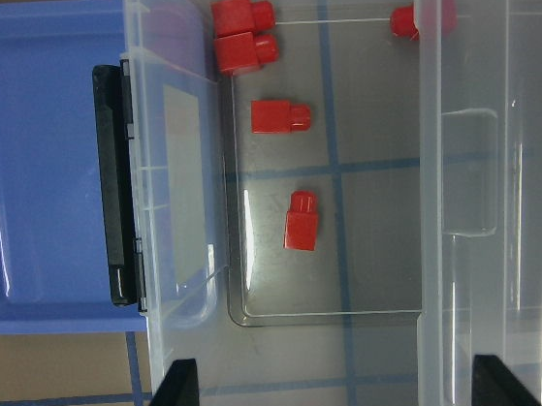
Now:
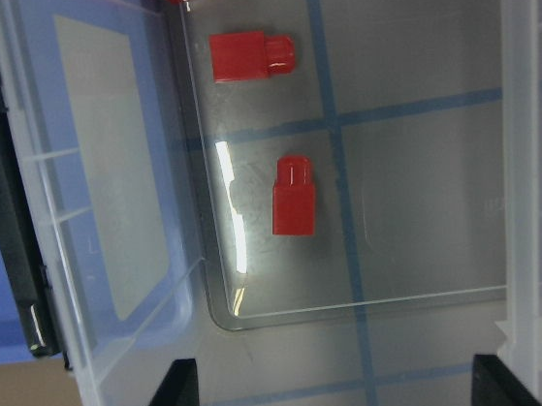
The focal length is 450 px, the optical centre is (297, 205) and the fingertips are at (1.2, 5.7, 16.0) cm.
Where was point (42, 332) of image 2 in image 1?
[122, 288]
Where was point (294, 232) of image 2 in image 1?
[300, 248]
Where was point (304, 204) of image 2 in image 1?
[309, 228]
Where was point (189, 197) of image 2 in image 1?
[223, 216]
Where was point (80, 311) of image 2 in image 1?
[157, 270]
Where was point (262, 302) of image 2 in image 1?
[269, 305]
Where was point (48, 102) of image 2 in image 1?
[155, 136]
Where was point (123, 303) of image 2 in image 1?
[179, 274]
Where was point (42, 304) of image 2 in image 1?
[127, 267]
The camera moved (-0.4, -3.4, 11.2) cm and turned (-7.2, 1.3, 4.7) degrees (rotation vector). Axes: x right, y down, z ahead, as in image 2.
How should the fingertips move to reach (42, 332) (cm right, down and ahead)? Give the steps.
Same point in image 1: (122, 288)
Lens distortion: small
Without the rotation = (122, 288) rotated by (7.2, -1.3, -4.7) degrees = (118, 245)
Disparity in y = 245 − 332 = -87 px
Pixels from centre = 245 − 205 = 40 px
Depth = (focal length × move down − pixels from centre × move ahead) / disparity = (450 × (-3.4) − 40 × 11.2) / (-87) = (-1530 − 448) / (-87) = -1978 / (-87) = 22.7 cm
Right of the camera = (x − centre x) × depth / focal length = (42 − 297) × 22.7 / 450 = -12.9 cm
Down from the camera = (y − centre y) × depth / focal length = (332 − 205) × 22.7 / 450 = 6.4 cm
Offset = (right, down, depth) − fingertips = (-12.9, 6.4, 22.7) − (1.2, 5.7, 16.0) = (-14.1, 0.7, 6.7) cm
Between the fingers? no
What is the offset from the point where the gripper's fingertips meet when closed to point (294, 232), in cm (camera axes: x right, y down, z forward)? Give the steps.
Same point in image 1: (300, 248)
Lens distortion: small
Without the rotation = (300, 248) rotated by (7.2, -1.3, -4.7) degrees = (291, 191)
Disparity in y = 191 − 232 = -41 px
Pixels from centre = 191 − 205 = -14 px
Depth = (focal length × move down − pixels from centre × move ahead) / disparity = (450 × (-3.4) − (-14) × 11.2) / (-41) = (-1530 − (-156.8)) / (-41) = -1373.2 / (-41) = 33.5 cm
Right of the camera = (x − centre x) × depth / focal length = (294 − 297) × 33.5 / 450 = -0.2 cm
Down from the camera = (y − centre y) × depth / focal length = (232 − 205) × 33.5 / 450 = 2.0 cm
Offset = (right, down, depth) − fingertips = (-0.2, 2.0, 33.5) − (1.2, 5.7, 16.0) = (-1.4, -3.7, 17.5) cm
Between the fingers? no
